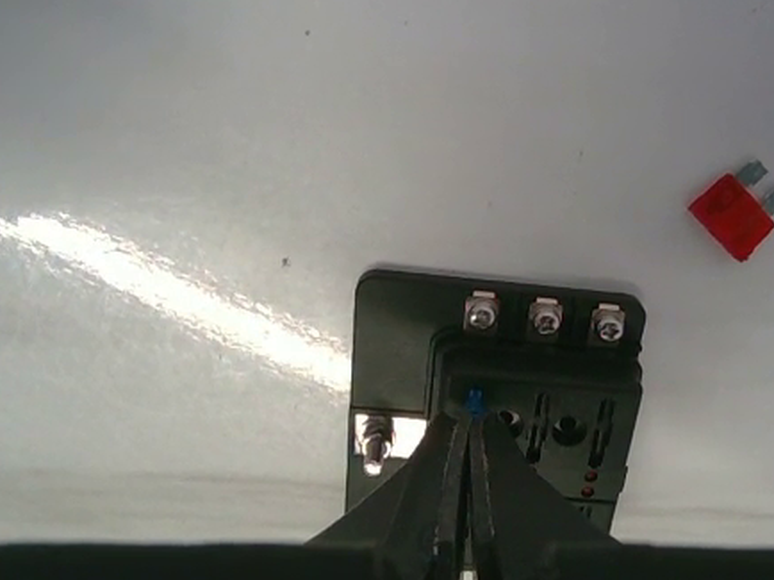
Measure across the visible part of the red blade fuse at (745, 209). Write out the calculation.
Physical size ≈ 1.8 cm
Edge pixels: (719, 180), (768, 234)
Size in pixels = √((768 − 719)² + (234 − 180)²) = 73 px
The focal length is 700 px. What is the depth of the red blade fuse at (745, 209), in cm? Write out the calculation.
Depth = focal length × physical size / size in pixels = 700 × 1.8 / 73 = 17.3 cm
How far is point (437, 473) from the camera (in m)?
0.103
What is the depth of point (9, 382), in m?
0.180
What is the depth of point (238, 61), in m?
0.150
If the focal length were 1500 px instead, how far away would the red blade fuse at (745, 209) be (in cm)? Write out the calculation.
Depth = focal length × physical size / size in pixels = 1500 × 1.8 / 73 = 37.0 cm
